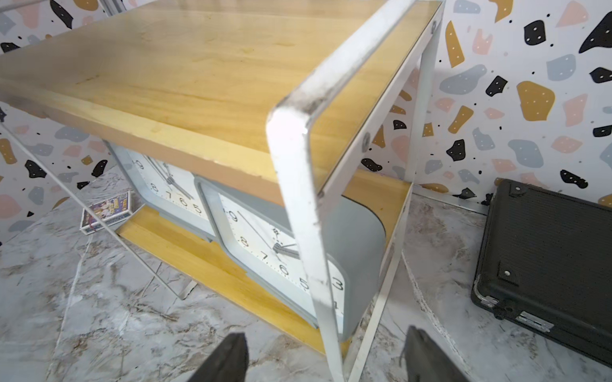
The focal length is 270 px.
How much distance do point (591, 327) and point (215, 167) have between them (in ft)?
1.367

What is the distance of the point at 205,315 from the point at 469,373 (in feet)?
1.198

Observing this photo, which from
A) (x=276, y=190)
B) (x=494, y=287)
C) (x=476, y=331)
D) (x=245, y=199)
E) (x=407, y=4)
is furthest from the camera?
(x=476, y=331)

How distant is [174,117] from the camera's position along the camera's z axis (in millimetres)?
123

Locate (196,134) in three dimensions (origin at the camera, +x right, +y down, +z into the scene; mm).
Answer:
(-43, -21, 111)

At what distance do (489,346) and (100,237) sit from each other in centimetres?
67.7

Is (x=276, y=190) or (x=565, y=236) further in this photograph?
(x=565, y=236)

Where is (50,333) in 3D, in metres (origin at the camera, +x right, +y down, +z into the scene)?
(-0.382, 0.200, 0.432)

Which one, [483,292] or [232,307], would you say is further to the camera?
[232,307]

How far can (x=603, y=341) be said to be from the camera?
0.268 m

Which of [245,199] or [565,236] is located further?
[565,236]

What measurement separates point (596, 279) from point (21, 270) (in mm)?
896

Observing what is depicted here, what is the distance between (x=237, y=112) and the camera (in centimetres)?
11.9

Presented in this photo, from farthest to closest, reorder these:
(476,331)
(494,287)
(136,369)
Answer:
(136,369) → (476,331) → (494,287)

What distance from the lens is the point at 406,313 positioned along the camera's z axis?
365 millimetres

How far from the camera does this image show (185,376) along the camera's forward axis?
0.361 meters

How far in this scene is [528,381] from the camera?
29.3 centimetres

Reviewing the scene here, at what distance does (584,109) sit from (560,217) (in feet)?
0.464

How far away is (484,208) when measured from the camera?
47.5 cm

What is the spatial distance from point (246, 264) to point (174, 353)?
23.0 centimetres

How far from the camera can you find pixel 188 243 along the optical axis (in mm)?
299

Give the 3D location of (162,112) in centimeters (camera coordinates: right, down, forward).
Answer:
(-6.5, -3.3, 12.8)

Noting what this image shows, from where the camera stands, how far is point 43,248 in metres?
0.551
